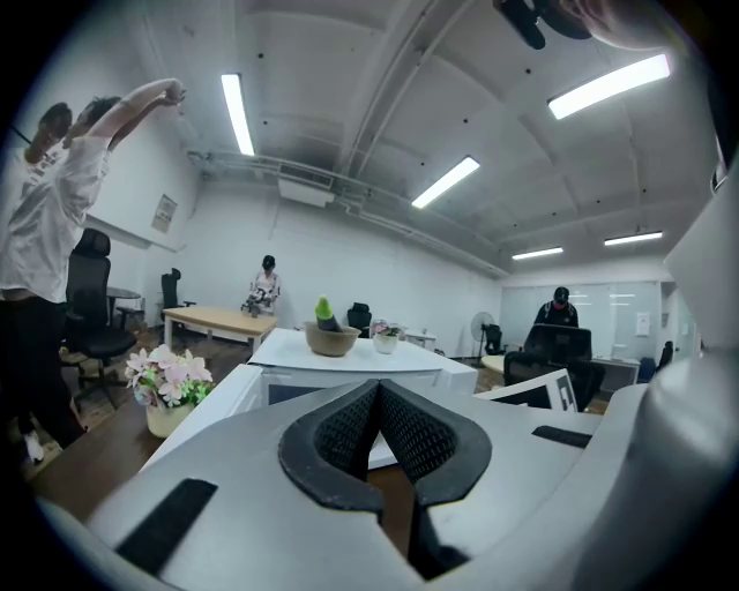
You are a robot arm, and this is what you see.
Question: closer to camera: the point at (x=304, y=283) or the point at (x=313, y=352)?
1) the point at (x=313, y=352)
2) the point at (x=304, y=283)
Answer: 1)

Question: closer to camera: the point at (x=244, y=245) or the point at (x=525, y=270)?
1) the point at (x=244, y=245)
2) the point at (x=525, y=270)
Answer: 1)

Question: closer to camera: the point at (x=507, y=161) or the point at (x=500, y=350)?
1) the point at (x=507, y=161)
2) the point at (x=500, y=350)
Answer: 1)

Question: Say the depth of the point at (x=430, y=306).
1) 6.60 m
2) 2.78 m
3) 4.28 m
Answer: 3)

